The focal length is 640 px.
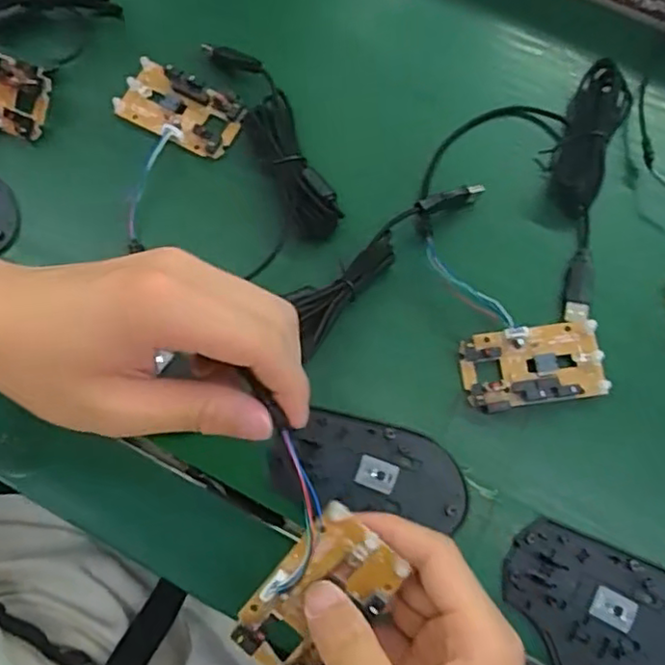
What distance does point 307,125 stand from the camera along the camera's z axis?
1.536 ft

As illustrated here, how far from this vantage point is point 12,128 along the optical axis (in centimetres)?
41.7

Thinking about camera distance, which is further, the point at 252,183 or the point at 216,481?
the point at 252,183

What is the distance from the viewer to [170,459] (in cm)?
36.7

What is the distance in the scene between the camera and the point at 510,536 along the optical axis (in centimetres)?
35.2

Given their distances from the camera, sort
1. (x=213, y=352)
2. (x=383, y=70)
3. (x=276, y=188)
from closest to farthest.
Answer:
(x=213, y=352) → (x=276, y=188) → (x=383, y=70)

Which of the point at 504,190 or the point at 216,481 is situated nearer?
the point at 216,481

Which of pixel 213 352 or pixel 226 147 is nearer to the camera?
pixel 213 352

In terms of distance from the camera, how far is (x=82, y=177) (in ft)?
1.37

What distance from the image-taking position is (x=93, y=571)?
44.6cm

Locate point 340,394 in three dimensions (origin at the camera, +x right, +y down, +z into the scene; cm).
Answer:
(0.5, 3.6, 36.5)

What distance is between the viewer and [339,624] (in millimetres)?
254

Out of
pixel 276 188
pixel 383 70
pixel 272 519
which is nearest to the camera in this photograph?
pixel 272 519

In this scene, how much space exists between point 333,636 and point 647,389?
0.24 meters

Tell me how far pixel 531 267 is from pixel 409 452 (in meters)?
0.14

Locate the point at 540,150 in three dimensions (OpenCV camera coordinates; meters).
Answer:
(0.136, -0.119, 0.416)

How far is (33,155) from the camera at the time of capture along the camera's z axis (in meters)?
0.42

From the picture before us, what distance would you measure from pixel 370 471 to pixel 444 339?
0.09 m

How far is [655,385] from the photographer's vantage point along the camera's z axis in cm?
37.6

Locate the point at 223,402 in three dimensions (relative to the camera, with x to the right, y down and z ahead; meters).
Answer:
(-0.043, 0.027, 0.249)

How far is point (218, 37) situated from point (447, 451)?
324 mm

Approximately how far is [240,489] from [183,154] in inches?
8.52

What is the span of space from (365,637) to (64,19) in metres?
0.43
